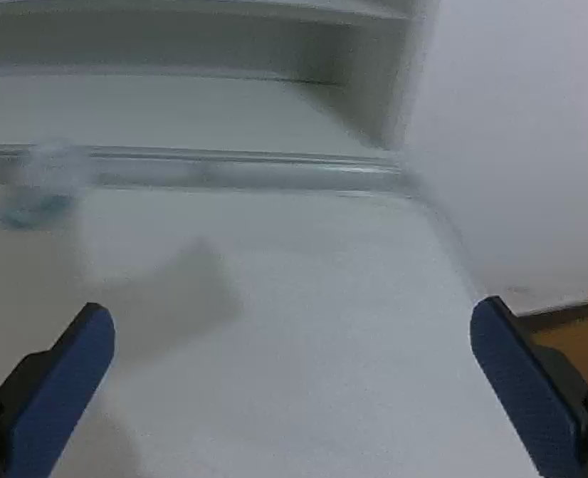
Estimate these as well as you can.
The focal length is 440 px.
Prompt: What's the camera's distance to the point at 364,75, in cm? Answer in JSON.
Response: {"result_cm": 41.4}

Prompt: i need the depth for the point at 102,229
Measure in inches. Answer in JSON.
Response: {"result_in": 10.8}

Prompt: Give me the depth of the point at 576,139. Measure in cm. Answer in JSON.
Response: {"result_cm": 62.6}

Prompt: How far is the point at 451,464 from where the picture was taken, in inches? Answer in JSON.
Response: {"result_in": 7.4}

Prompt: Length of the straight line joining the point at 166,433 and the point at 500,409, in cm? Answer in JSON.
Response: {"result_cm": 17.4}

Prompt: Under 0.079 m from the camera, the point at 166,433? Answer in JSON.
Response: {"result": false}

